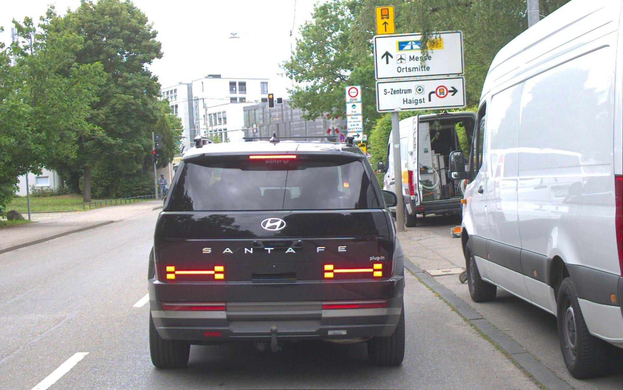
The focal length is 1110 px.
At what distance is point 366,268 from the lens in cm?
745

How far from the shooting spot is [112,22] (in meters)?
60.9

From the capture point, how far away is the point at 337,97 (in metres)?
63.6

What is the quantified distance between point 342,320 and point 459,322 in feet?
11.8

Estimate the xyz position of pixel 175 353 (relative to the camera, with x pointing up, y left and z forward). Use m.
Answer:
(-1.17, 0.97, 8.09)

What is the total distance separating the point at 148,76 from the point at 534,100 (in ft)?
175

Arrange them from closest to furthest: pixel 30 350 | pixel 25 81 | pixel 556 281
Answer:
pixel 556 281, pixel 30 350, pixel 25 81

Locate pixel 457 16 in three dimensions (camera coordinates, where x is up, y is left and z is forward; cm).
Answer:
(429, -366, 2753)

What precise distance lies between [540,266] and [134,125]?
53764 millimetres

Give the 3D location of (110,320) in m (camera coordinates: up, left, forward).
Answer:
(-1.30, 2.01, 11.22)

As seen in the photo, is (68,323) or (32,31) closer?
(68,323)

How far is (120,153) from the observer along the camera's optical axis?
208ft

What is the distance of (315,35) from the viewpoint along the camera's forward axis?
65.6 meters

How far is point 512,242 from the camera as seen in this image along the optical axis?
9.71 meters

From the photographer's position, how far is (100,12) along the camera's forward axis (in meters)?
61.6

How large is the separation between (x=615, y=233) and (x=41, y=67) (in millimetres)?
33757

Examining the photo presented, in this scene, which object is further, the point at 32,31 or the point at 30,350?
the point at 32,31

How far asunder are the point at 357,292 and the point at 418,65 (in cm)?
1810

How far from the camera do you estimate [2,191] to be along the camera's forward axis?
35.2 meters

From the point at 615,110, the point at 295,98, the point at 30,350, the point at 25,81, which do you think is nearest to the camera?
the point at 615,110

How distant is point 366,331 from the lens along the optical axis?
7450 millimetres

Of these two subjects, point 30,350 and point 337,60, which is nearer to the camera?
point 30,350

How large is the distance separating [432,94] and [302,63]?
132 feet
